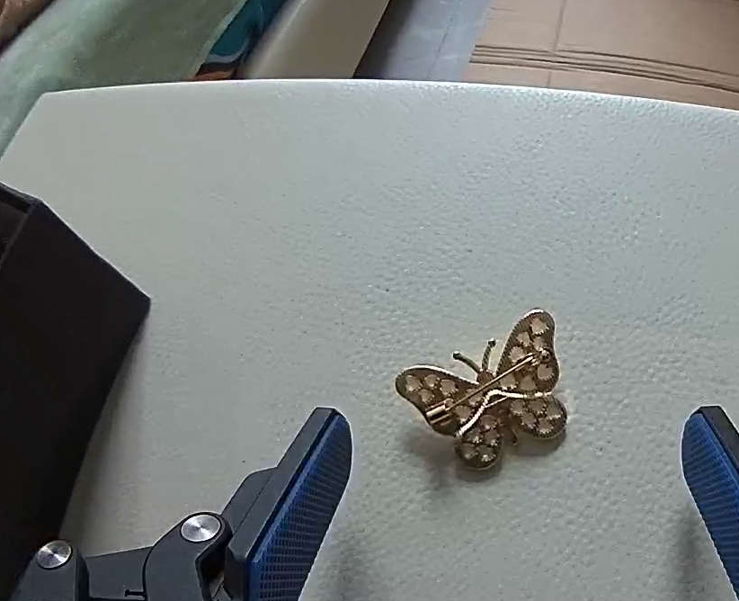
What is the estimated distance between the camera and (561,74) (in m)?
0.74

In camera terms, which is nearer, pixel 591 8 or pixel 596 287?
pixel 596 287

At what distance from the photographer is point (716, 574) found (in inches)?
3.84

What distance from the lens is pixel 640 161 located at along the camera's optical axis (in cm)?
14.7

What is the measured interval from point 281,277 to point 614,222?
0.10m

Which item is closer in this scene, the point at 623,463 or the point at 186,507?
the point at 623,463

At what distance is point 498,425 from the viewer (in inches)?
4.95

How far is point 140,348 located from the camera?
0.552ft

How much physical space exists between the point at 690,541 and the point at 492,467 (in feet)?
0.17

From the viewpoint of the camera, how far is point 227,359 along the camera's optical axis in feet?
0.52

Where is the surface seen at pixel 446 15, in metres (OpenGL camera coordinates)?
(0.110, 0.484, -0.852)

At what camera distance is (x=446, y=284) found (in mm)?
148

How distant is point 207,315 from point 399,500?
8.0 cm

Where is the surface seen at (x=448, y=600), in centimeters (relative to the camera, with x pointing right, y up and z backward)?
(1.4, -7.0, -11.5)

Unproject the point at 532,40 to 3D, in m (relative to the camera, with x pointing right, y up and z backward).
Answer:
(0.241, 0.411, -0.779)

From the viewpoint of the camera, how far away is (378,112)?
18.2cm

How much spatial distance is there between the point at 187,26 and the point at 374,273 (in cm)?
32.5

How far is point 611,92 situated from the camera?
699 mm

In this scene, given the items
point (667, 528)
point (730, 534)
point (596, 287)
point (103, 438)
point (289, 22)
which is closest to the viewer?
point (730, 534)

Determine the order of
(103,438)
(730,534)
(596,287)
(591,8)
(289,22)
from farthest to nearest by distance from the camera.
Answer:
(591,8), (289,22), (103,438), (596,287), (730,534)

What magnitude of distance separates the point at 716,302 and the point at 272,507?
0.383 ft

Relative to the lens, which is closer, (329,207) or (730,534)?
(730,534)

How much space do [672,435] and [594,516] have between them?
0.03 m
